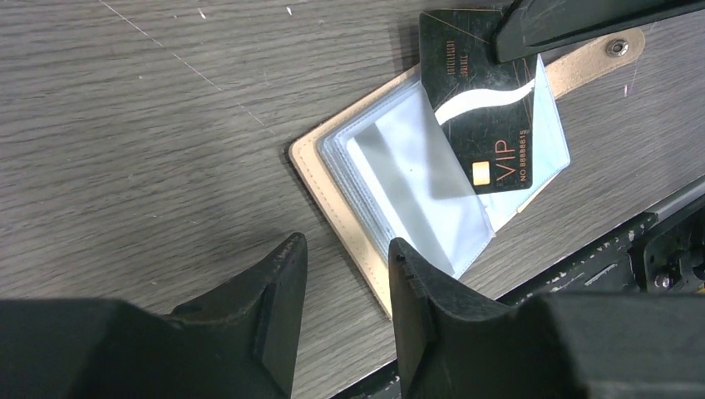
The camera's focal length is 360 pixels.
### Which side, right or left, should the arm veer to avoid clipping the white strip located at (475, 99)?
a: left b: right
a

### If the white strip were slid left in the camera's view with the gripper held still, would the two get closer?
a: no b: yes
b

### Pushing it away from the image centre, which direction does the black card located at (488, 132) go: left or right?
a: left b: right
b

